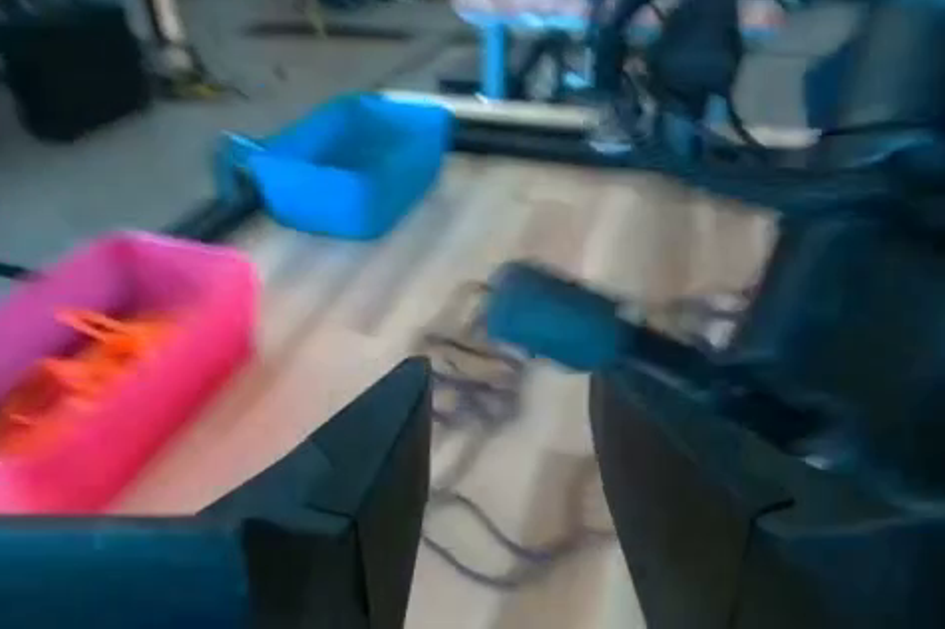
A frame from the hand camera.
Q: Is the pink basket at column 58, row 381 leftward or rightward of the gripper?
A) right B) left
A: B
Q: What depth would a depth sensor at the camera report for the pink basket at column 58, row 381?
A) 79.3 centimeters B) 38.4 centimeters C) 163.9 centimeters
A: B
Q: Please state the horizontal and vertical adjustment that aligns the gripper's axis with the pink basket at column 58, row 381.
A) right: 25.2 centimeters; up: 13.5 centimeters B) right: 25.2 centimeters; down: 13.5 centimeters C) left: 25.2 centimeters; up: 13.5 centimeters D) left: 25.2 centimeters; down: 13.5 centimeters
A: D
